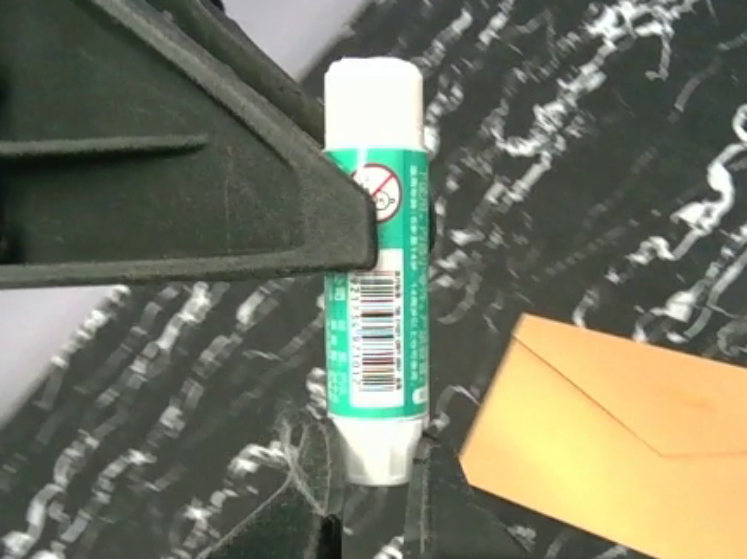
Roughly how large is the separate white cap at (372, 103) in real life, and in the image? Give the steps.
True size ≈ 1.7 cm
Endpoints: (325, 103), (421, 103)
Size in the image = 421 - 325 = 96 px
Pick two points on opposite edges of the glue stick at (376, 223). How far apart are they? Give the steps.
True size ≈ 7.3 cm
Endpoints: (376, 59), (376, 485)
Size in the image = 485 - 59 = 426 px
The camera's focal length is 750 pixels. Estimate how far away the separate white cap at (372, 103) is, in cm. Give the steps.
Depth = focal length × true size / size in the image = 750 × 1.7 / 96 = 13.3 cm
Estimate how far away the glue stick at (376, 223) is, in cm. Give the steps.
Depth = focal length × true size / size in the image = 750 × 7.3 / 426 = 12.9 cm
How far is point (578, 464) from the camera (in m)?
0.409
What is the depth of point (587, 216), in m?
0.477
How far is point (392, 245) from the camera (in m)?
0.128
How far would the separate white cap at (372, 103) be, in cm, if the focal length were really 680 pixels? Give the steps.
Depth = focal length × true size / size in the image = 680 × 1.7 / 96 = 12.0 cm
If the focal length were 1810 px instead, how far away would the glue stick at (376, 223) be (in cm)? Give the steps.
Depth = focal length × true size / size in the image = 1810 × 7.3 / 426 = 31.0 cm
